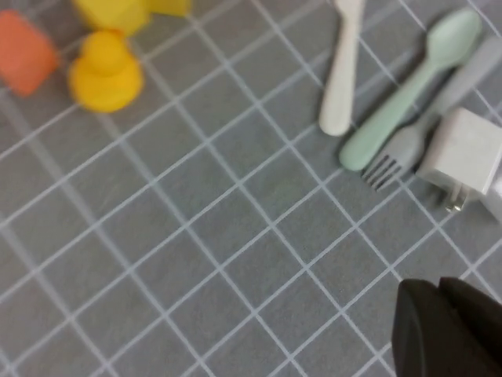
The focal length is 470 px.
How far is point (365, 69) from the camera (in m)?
0.39
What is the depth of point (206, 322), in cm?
34.7
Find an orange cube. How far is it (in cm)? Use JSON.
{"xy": [28, 59], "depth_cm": 33.9}
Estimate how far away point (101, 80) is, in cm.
34.6
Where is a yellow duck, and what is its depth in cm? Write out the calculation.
Location: (105, 75)
Opposite edges: (71, 91), (133, 55)
Apparent span = √((133 − 71)² + (91 − 55)²) = 72 px
Actual span ≈ 5.2 cm
Distance = focal length × actual span / apparent span = 470 × 5.2 / 72 = 33.9 cm
